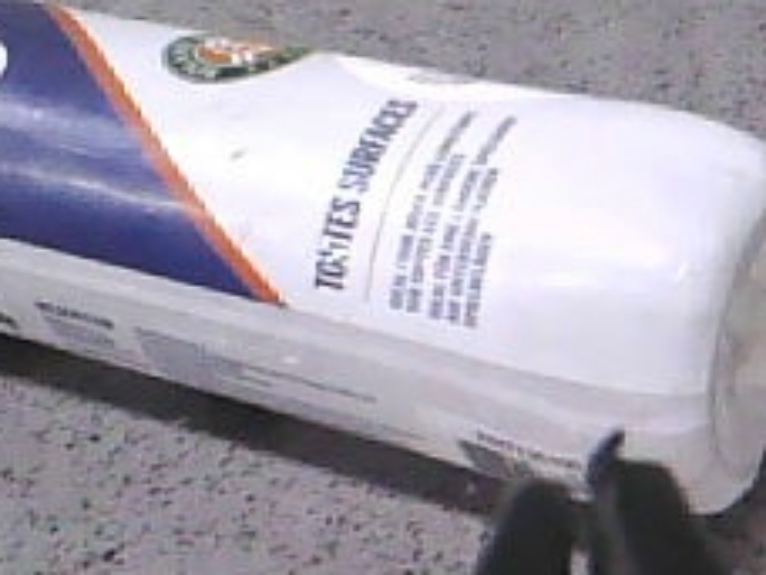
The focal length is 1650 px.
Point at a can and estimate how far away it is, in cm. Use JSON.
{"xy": [478, 274], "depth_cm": 28.7}
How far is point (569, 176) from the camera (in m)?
0.287
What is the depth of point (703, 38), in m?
0.446
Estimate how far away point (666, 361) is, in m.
0.275
